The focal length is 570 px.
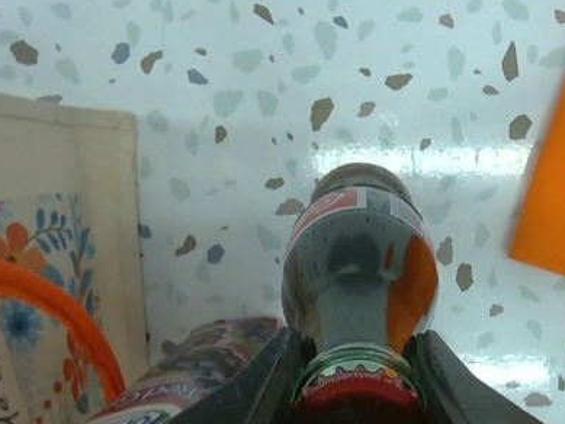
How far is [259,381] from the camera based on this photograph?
103mm

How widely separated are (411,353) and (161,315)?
341 mm

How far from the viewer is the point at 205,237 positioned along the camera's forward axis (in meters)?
0.435

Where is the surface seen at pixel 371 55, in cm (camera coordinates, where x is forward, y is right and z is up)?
(40.8, 6.3, 10.9)

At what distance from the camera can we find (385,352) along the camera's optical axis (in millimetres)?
115

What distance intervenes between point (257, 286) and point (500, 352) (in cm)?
18.7

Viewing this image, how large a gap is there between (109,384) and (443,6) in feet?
1.069

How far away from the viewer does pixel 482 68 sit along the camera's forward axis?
39.5 centimetres

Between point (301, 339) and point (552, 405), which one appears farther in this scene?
point (552, 405)

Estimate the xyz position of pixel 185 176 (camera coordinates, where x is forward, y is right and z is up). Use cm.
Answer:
(43.6, -6.9, 2.5)

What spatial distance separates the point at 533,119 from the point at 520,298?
0.420 feet

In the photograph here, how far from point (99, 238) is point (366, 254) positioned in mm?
302

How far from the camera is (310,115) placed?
418 mm

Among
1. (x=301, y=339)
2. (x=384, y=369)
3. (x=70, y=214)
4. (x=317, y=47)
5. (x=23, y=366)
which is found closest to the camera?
(x=384, y=369)

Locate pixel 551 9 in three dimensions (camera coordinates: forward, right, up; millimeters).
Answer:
(385, 185, 140)

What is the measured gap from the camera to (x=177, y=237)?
439 mm

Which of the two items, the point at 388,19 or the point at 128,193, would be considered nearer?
the point at 388,19

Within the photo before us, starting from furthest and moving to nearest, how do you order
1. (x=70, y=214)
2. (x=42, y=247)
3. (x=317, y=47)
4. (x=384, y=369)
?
(x=317, y=47), (x=70, y=214), (x=42, y=247), (x=384, y=369)

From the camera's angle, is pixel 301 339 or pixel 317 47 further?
pixel 317 47

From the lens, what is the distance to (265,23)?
1.381ft

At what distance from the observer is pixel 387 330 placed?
135 mm

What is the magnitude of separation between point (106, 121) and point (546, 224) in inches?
12.38

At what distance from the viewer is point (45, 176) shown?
0.364 metres
